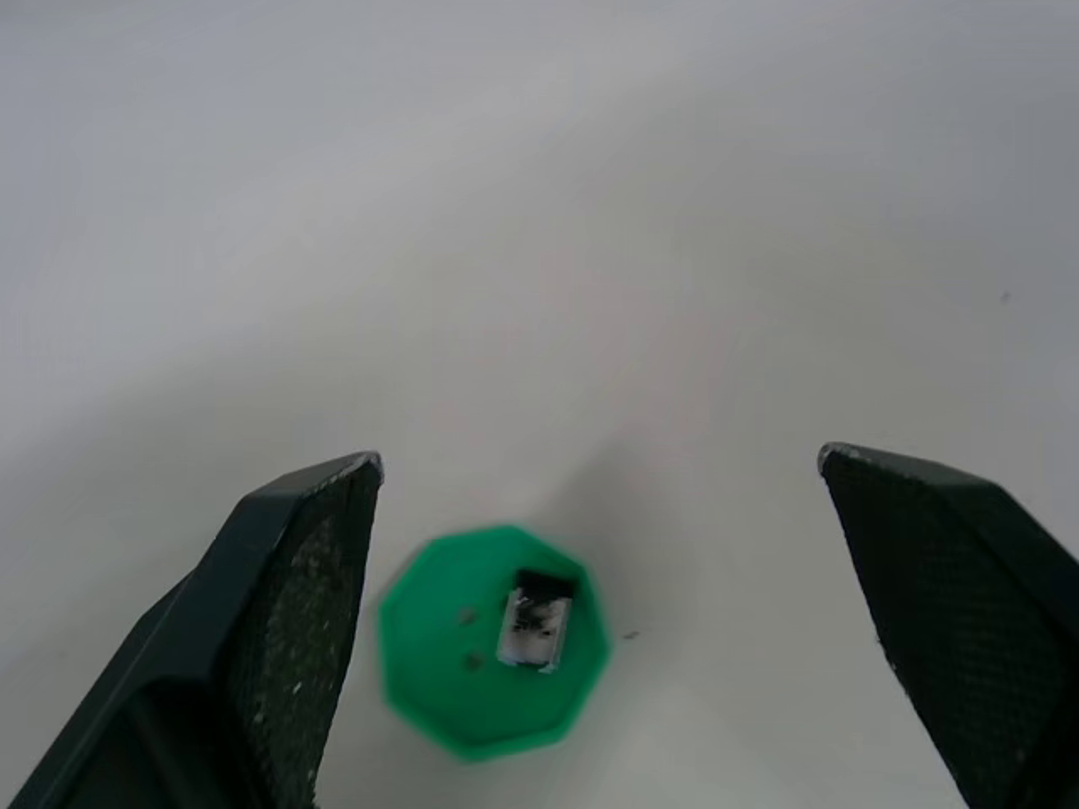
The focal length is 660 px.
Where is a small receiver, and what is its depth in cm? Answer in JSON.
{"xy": [535, 619], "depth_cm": 13.7}
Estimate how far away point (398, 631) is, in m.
0.139
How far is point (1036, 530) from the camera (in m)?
0.067
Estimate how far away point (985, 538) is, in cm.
6.6
